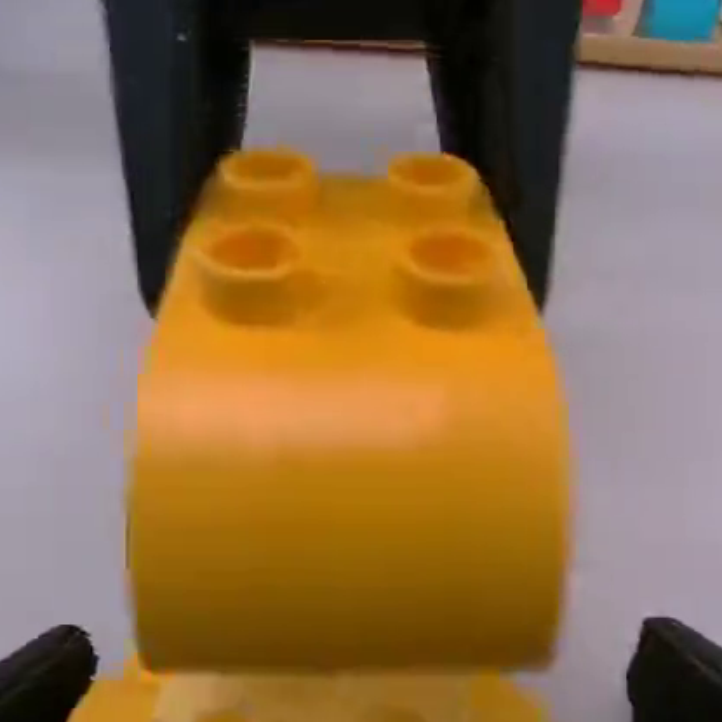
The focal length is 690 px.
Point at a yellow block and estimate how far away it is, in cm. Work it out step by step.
Position in the image: (350, 493)
Edges: (138, 409), (562, 409)
Apparent size = 562 - 138 = 424 px
Physical size ≈ 3.2 cm
Distance from the camera = focal length · physical size / apparent size = 690 · 3.2 / 424 = 5.2 cm
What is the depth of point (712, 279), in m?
0.21
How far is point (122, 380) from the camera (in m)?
0.16
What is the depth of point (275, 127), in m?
0.28
